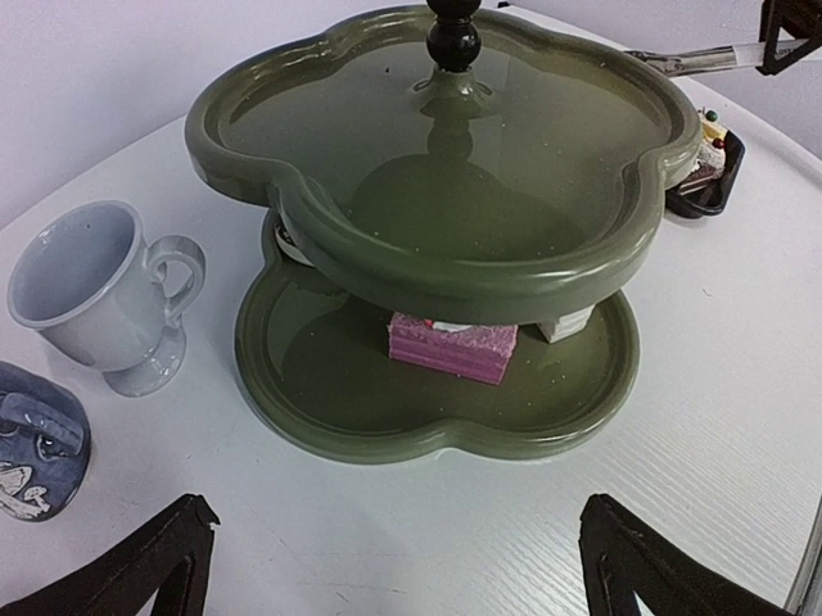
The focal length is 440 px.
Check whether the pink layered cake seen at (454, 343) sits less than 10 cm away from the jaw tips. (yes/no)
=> no
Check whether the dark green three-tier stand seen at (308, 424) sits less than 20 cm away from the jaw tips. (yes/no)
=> yes
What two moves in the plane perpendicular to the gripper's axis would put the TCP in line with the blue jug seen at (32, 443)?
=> left: 19.4 cm and down: 5.2 cm
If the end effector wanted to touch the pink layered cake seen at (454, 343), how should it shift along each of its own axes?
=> right: 2.8 cm, down: 2.8 cm and forward: 13.2 cm
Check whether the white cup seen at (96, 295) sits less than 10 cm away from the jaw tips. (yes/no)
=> no
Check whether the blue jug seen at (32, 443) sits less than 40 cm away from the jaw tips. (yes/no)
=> yes
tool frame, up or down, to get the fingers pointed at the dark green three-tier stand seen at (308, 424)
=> down
